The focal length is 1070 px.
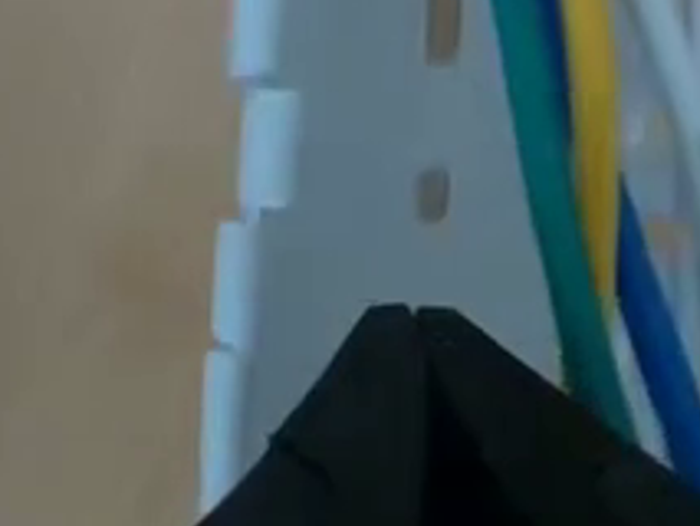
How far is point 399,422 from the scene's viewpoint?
0.079 m

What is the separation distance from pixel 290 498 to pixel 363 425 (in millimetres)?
12

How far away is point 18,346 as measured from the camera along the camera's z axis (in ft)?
0.515

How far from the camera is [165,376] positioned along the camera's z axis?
157 mm

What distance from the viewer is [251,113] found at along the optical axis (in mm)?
152

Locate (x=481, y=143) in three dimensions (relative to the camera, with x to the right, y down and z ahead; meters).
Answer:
(0.019, -0.017, 0.154)

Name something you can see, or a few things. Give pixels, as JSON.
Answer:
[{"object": "white slotted channel", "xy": [343, 60]}]

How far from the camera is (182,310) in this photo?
0.157 m

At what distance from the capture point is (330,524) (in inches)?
2.54

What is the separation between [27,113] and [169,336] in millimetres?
39

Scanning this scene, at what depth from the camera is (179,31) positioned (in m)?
0.154

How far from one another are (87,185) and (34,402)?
3.3 centimetres

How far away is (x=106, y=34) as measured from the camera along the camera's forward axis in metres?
0.154

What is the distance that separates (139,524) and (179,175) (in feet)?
0.168

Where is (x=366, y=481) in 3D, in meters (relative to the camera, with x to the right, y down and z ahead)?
(0.001, 0.014, 0.070)
